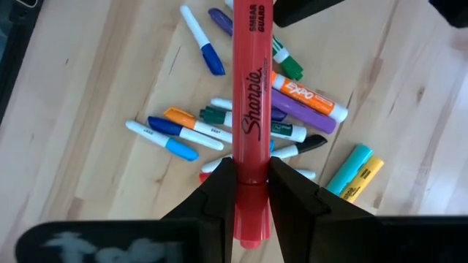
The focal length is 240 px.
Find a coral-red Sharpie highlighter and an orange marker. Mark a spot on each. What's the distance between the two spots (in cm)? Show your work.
Coral-red Sharpie highlighter: pixel (254, 223), depth ≈ 9.6 cm
Orange marker: pixel (293, 90), depth ≈ 26.4 cm
Offset in the image plane ≈ 10.1 cm
Depth offset = 26.4 - 9.6 = 16.8 cm
Straight-line distance = √(offset in the image plane² + depth offset²) = √(10.1² + 16.8²) = 19.6 cm
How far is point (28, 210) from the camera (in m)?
0.27
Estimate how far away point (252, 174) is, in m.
0.10
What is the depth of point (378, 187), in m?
0.29
